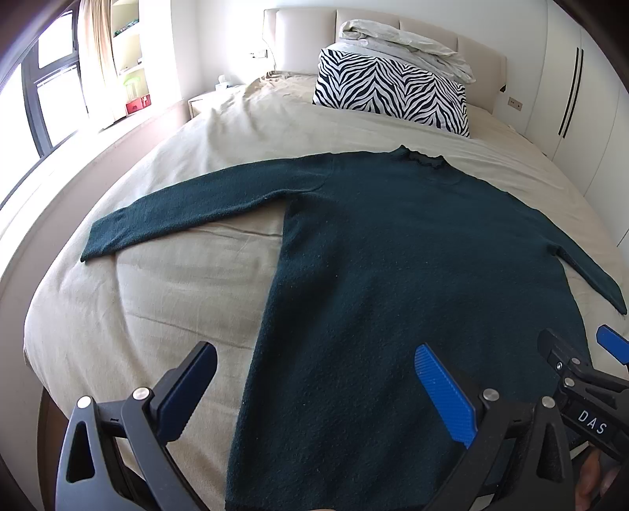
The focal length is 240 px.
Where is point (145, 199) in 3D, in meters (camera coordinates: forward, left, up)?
(0.321, 0.283, 0.119)

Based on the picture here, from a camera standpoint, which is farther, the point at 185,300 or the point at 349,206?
the point at 349,206

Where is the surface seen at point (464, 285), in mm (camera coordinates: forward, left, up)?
(238, -172, -18)

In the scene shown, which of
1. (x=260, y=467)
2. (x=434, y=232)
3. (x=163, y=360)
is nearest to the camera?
(x=260, y=467)

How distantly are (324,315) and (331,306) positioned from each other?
1.2 cm

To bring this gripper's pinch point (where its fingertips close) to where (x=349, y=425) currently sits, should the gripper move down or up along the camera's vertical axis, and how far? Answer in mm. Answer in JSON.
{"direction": "down", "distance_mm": 85}

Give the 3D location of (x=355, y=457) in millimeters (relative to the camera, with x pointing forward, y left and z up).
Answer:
(142, -31, -143)

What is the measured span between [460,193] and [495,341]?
271 millimetres

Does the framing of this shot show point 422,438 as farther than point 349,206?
No

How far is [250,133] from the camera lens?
0.465 m

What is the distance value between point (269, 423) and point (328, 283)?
0.140 m

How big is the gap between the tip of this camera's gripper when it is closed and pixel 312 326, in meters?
0.080

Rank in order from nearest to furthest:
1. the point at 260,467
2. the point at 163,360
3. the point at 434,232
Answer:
the point at 260,467
the point at 163,360
the point at 434,232

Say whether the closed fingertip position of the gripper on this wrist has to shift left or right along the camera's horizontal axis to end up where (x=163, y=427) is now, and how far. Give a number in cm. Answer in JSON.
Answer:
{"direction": "left", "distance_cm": 4.9}

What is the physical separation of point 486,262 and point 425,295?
12.1 centimetres

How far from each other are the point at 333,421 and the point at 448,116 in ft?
3.085

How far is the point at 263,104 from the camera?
662mm

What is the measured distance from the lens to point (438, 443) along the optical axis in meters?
0.142

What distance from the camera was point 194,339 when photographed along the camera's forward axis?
0.651 ft

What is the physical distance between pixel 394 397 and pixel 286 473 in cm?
10.6

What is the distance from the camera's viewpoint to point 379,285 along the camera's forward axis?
0.780ft

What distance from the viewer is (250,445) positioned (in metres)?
0.144

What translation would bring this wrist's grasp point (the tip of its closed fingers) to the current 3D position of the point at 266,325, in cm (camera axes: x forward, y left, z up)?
(7.2, 4.1, -1.3)

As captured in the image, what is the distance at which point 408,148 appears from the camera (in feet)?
1.356

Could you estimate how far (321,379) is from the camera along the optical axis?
18.1 centimetres

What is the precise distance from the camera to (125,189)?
363 mm

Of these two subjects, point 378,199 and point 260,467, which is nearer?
point 260,467
